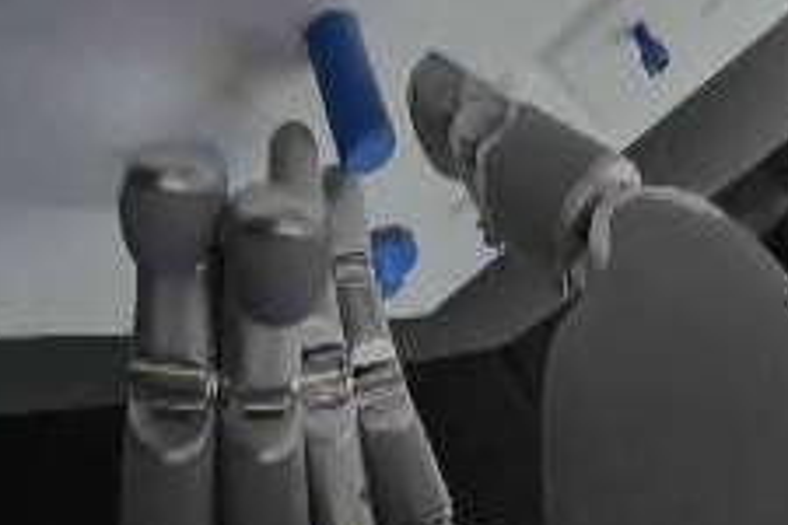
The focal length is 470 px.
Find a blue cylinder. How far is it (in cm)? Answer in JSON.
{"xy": [362, 131], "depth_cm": 11.3}
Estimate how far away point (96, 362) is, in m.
0.233
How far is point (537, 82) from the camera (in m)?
0.216
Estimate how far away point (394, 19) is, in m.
0.150
